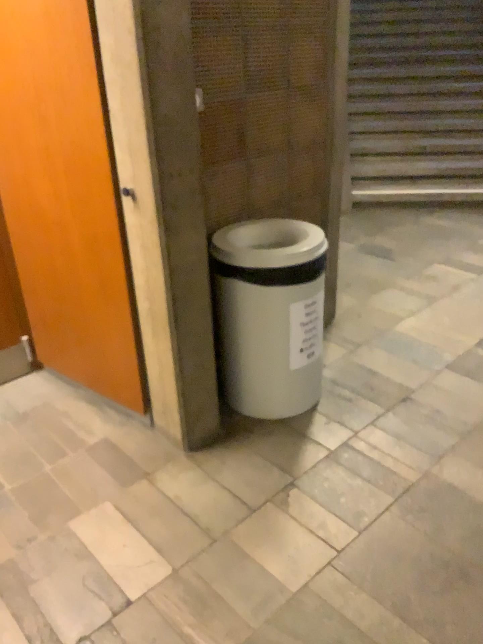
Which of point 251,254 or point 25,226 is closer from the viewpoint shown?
point 251,254

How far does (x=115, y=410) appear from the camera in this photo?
2.34 meters

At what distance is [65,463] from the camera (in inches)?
81.6

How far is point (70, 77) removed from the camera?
173cm

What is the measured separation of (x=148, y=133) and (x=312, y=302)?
0.88m

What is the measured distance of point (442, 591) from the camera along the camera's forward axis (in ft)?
5.02

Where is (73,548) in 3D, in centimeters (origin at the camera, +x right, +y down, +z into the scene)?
(-53, 74, 171)

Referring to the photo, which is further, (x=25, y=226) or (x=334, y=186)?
(x=334, y=186)

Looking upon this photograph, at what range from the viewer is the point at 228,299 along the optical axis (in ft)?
6.74

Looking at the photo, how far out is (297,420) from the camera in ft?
7.42

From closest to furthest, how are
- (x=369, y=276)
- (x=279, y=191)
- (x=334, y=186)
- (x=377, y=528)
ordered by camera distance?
(x=377, y=528)
(x=279, y=191)
(x=334, y=186)
(x=369, y=276)

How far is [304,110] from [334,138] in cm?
24

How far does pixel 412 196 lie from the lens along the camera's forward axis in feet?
16.3

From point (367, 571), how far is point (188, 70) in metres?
1.59

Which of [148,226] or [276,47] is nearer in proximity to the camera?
[148,226]

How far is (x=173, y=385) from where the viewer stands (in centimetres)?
197

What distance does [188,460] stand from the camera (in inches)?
81.3

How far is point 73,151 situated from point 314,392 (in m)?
1.35

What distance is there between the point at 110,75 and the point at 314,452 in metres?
1.48

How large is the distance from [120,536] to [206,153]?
1.42 m

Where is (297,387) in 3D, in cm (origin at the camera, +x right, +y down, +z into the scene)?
(23, 30, 222)

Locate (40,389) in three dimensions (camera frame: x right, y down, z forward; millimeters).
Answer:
(-933, 349, 2527)

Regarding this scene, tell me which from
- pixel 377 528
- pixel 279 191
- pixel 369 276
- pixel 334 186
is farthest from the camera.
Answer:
pixel 369 276
